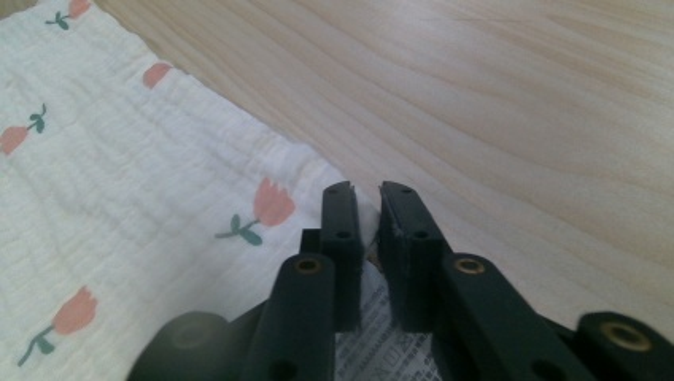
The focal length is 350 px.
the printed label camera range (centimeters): 8.0
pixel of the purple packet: Not in frame
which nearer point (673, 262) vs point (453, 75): point (673, 262)
